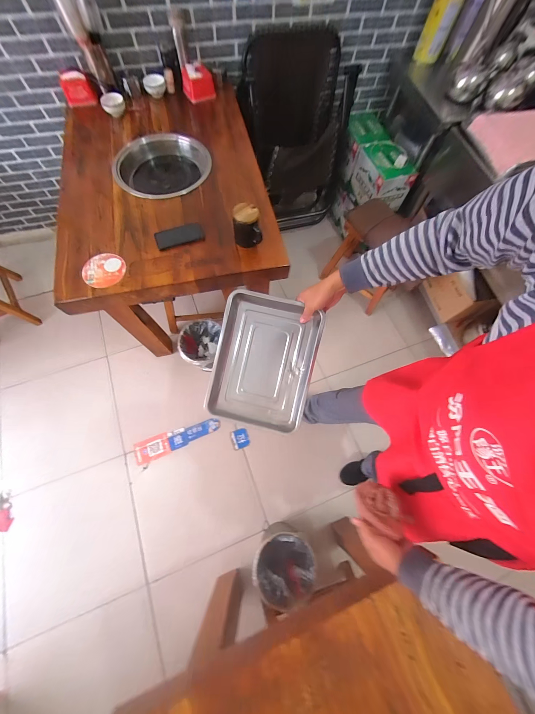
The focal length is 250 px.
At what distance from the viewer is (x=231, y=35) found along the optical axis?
3.929 feet

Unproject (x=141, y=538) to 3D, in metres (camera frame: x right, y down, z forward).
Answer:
(-0.633, 0.909, 1.233)

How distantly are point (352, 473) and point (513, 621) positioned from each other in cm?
105.9

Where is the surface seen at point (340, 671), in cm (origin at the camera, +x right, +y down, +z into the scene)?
(15.2, 66.0, 51.5)

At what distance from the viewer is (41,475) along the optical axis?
132.7 cm

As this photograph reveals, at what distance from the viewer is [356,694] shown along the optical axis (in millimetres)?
506

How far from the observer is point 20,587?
1171 mm

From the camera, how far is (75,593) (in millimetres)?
1173

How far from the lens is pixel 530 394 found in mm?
232

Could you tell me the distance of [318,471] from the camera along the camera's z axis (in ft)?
4.47

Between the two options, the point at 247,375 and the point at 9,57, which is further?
the point at 9,57

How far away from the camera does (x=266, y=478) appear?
135.5 cm

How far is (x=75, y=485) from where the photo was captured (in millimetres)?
1343

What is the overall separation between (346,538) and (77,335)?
2.09 meters

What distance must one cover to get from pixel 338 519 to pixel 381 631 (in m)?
0.78

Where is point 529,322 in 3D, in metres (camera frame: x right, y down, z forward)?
(0.281, -0.037, 0.263)

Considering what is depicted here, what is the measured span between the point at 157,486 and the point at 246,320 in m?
1.16

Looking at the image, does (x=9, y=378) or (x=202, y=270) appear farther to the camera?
(x=9, y=378)

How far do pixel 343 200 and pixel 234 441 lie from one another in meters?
1.93

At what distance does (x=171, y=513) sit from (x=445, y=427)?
1378 millimetres

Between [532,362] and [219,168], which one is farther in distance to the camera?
[219,168]

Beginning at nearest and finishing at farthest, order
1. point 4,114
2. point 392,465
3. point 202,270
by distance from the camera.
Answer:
point 392,465
point 202,270
point 4,114

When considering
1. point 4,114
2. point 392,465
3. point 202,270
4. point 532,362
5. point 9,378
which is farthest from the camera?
point 9,378
